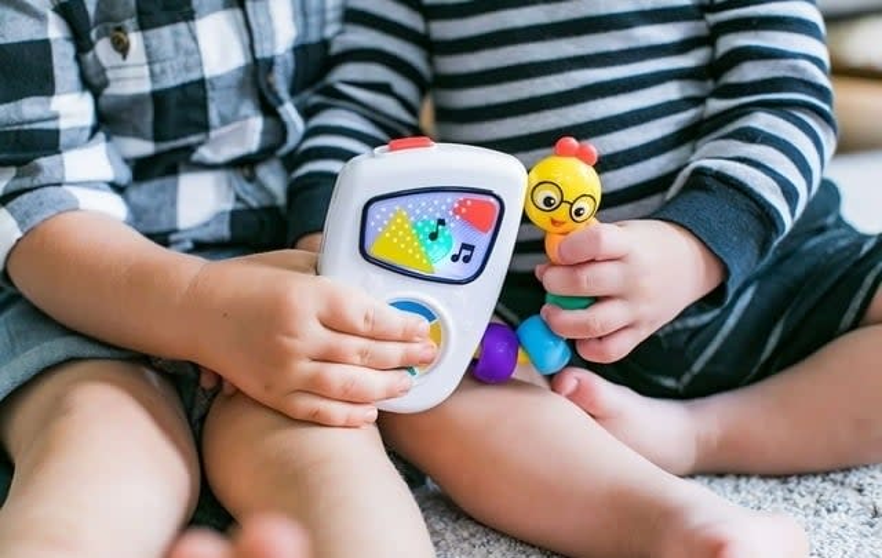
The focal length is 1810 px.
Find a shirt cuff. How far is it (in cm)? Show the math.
Pixel: (722, 225)
Endpoints: (685, 185), (758, 263)
Size in the image = sqrt((758 - 685)**2 + (263 - 185)**2) = 107 px
True size ~ 4.8 cm
Depth = focal length * true size / size in the image = 1810 * 4.8 / 107 = 81.2 cm
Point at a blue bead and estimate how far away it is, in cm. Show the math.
Pixel: (543, 346)
Endpoints: (524, 320), (561, 368)
Size in the image = sqrt((561 - 524)**2 + (368 - 320)**2) = 61 px
True size ~ 2.6 cm
Depth = focal length * true size / size in the image = 1810 * 2.6 / 61 = 77.1 cm
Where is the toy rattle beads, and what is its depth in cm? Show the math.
Pixel: (557, 217)
Endpoints: (510, 376), (579, 142)
Size in the image = sqrt((579 - 510)**2 + (376 - 142)**2) = 244 px
True size ~ 10.0 cm
Depth = focal length * true size / size in the image = 1810 * 10.0 / 244 = 74.2 cm
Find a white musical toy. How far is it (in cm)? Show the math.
Pixel: (429, 244)
Endpoints: (421, 137), (440, 401)
Size in the image = sqrt((440 - 421)**2 + (401 - 137)**2) = 265 px
True size ~ 10.9 cm
Depth = focal length * true size / size in the image = 1810 * 10.9 / 265 = 74.4 cm
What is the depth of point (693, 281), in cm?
80.2
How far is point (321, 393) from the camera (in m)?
0.747
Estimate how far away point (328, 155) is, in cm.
89.1
